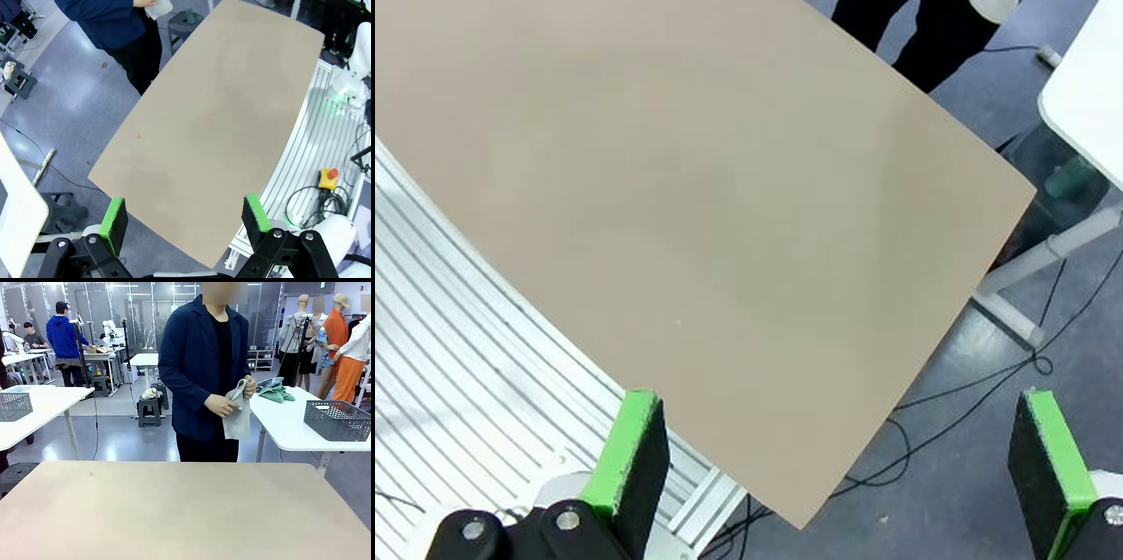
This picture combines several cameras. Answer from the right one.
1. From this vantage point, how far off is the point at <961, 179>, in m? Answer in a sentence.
Relative to the camera, the point at <961, 179> sits at a depth of 0.847m.
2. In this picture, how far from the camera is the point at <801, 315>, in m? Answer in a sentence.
The point at <801, 315> lies at roughly 0.770m from the camera.
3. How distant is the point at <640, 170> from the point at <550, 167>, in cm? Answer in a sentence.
The vector from the point at <550, 167> to the point at <640, 170> has a length of 11.9cm.
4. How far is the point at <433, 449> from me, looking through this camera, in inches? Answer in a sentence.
Looking through the camera, the point at <433, 449> is about 31.6in away.
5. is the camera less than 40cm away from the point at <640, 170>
No
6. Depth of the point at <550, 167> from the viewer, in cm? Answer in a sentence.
Looking through the camera, the point at <550, 167> is about 77.9cm away.
